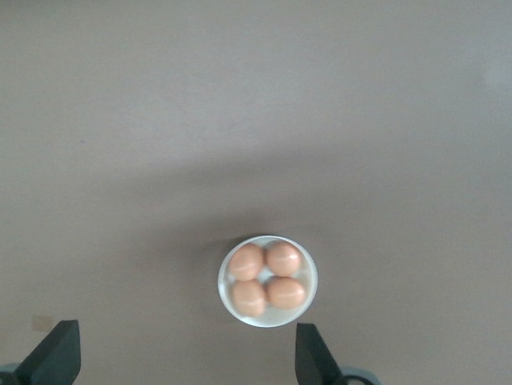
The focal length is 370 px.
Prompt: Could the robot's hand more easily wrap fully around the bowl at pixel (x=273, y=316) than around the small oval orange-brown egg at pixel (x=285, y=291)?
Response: No.

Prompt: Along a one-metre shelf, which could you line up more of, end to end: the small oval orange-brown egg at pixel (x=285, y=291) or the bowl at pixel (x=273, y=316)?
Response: The small oval orange-brown egg.

